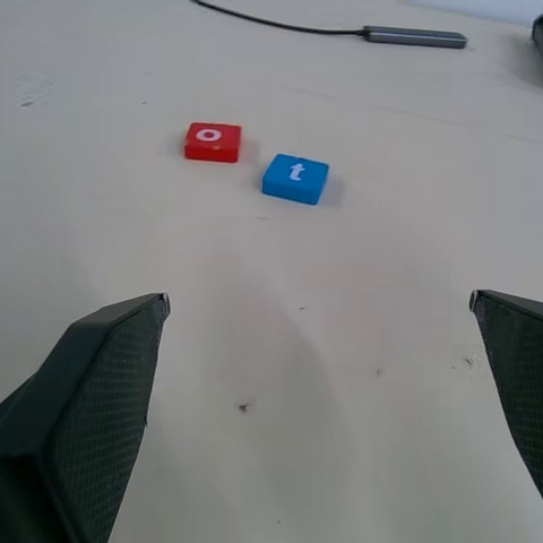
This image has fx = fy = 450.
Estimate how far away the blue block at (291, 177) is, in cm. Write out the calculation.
True size ≈ 3.2 cm
Endpoints: (266, 172), (323, 185)
Apparent size = √((323 − 266)² + (185 − 172)²) = 58 px
Depth = focal length × true size ÷ apparent size = 450 × 3.2 ÷ 58 = 24.8 cm
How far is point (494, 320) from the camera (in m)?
0.095
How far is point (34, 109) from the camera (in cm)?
29.1
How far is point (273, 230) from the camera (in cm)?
22.8
